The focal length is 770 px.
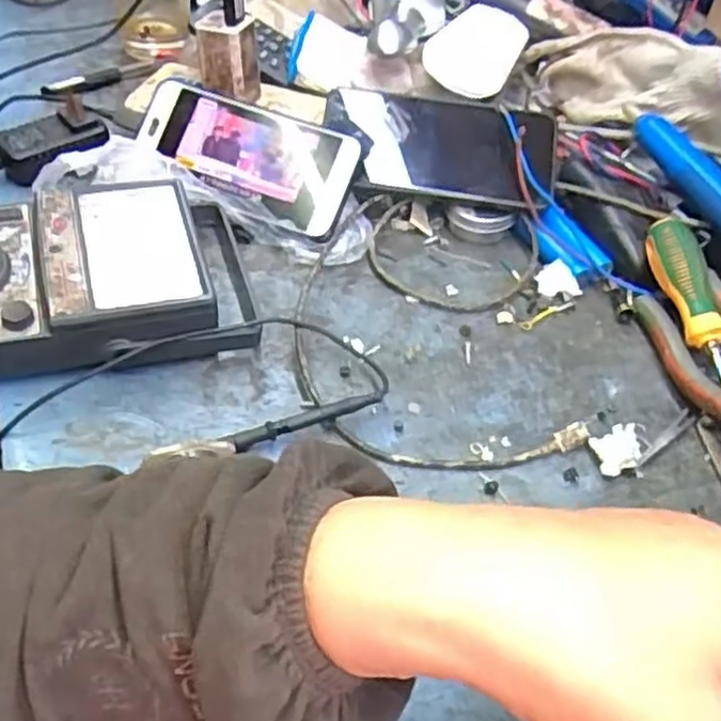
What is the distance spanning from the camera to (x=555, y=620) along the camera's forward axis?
7.99 inches

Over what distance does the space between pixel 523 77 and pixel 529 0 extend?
0.209 feet

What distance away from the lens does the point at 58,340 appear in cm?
40.3

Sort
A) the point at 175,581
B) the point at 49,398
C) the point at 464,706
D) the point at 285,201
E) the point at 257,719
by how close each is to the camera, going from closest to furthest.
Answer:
the point at 257,719 → the point at 175,581 → the point at 464,706 → the point at 49,398 → the point at 285,201

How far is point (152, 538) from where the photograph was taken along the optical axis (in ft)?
0.78

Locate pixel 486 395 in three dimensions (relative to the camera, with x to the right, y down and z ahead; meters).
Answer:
(0.074, 0.021, 0.456)

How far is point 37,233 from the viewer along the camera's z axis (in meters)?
0.44

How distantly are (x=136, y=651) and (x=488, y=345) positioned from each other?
1.012 feet

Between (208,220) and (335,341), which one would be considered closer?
(335,341)

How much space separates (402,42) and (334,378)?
279 mm

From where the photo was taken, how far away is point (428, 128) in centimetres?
58.3

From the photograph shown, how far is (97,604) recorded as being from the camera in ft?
0.78

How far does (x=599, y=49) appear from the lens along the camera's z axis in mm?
630

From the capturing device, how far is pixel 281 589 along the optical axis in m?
0.22

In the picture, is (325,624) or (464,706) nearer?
(325,624)

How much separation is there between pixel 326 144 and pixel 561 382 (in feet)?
0.73

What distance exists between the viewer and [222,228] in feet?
1.74

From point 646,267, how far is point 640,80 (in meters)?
0.21

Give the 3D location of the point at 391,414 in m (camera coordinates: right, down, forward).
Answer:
(0.017, 0.031, 0.436)

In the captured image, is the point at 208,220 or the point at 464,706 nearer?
the point at 464,706

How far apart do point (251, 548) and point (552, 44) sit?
55.9 centimetres

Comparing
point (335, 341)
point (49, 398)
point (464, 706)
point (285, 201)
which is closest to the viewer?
point (464, 706)

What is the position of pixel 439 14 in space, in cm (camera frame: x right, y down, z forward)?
(6.7, -29.3, 65.5)
